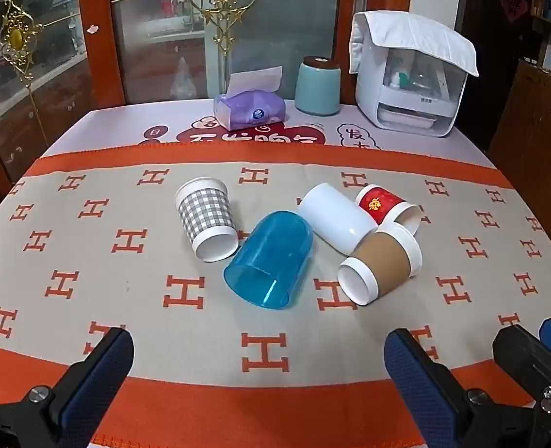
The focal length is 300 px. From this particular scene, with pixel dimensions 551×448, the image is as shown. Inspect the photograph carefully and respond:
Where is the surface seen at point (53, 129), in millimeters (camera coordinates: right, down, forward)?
(-1301, -598, 1351)

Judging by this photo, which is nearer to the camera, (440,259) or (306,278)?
(306,278)

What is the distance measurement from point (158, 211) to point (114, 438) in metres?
0.310

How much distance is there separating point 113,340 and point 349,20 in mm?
837

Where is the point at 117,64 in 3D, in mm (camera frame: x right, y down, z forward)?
(-425, -455, 660)

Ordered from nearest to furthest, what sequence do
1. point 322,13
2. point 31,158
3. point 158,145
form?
point 158,145, point 322,13, point 31,158

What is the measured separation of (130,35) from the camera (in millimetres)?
627

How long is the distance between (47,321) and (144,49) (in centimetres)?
72.7

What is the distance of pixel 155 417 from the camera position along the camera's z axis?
21.5 cm

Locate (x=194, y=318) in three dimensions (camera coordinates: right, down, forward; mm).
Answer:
(-86, 99, 298)

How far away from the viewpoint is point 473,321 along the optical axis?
310 mm

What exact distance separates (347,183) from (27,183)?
63.8 cm

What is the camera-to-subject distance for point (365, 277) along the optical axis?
29.0 centimetres

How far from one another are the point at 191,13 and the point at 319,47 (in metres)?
0.354

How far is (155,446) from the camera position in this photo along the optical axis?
19.5 cm

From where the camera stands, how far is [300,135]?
611 millimetres

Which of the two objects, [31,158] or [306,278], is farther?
[31,158]

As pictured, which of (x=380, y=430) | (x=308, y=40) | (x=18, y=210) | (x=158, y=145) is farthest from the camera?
(x=308, y=40)

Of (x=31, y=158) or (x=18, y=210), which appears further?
(x=31, y=158)

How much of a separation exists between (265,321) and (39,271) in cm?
32.1

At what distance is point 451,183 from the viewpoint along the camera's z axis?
535 millimetres

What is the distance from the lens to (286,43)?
70.6 cm

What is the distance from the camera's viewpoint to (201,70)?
2.420 feet
